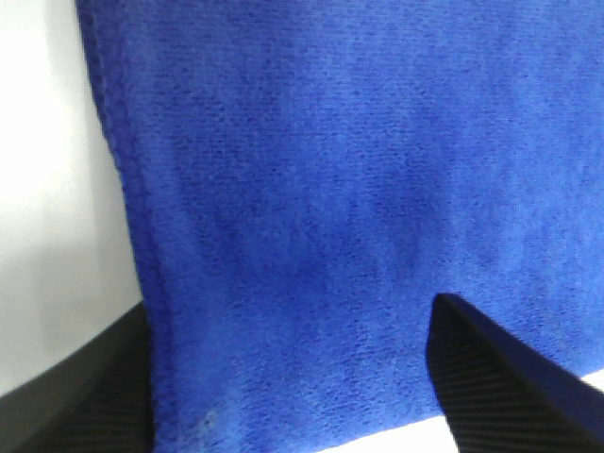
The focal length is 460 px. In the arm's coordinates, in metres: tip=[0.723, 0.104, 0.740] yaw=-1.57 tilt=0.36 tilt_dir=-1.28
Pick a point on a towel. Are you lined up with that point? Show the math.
Towel: pixel (331, 189)
Going straight down, the gripper lands at: (296, 323)
Error right in the picture ≈ 0.012 m
Error up in the picture ≈ 0.035 m
Picture right, in the arm's axes = (cos(yaw), sin(yaw)) = (cos(-1.57), sin(-1.57)) = (0.001, -1.000)
Picture up, in the arm's axes = (-sin(yaw), cos(yaw)) = (1.000, 0.001)
Move = error right · picture right + error up · picture up = 0.012 · (0.001, -1.000) + 0.035 · (1.000, 0.001) = (0.035, -0.012) m
New position = tip + move = (0.723, 0.104) + (0.035, -0.012) = (0.758, 0.092) m
Length of the move = √(0.035² + (-0.012)²) = 0.037 m
Lined up (within 0.02 m)? 0.037 ≥ 0.02, so no
